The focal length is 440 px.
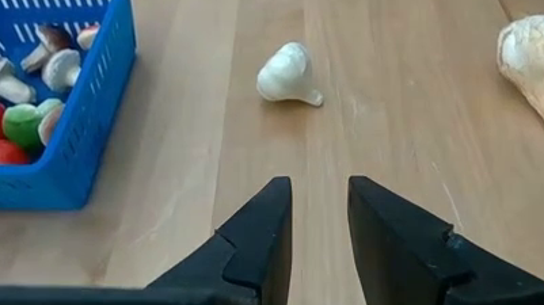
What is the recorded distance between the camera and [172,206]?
226 millimetres

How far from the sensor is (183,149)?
0.25 m

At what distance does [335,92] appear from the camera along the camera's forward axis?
26.4 centimetres

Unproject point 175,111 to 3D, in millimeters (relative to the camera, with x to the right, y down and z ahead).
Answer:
(-57, -24, 263)

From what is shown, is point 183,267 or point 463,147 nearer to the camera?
point 183,267

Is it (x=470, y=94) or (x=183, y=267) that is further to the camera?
(x=470, y=94)

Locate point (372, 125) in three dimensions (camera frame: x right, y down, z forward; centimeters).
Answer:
(5.7, -1.5, 24.7)

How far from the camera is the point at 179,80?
278mm

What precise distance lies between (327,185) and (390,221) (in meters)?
0.15

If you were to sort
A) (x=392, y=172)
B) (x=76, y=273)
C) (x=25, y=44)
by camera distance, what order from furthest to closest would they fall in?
(x=25, y=44), (x=392, y=172), (x=76, y=273)

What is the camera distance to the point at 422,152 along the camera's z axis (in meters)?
0.23

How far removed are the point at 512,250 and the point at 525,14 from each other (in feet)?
0.59

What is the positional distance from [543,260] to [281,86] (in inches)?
5.98

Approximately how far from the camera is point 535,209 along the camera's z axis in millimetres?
211

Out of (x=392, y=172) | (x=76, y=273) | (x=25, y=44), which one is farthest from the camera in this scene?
(x=25, y=44)

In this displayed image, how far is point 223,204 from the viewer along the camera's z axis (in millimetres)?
225

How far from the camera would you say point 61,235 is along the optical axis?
220mm

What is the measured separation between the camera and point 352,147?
240 millimetres

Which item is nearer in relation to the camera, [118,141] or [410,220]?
[410,220]

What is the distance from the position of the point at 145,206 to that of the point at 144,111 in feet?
0.21

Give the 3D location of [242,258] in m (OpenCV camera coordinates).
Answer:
(-0.004, 0.016, 0.066)

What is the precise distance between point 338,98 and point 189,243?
0.391ft
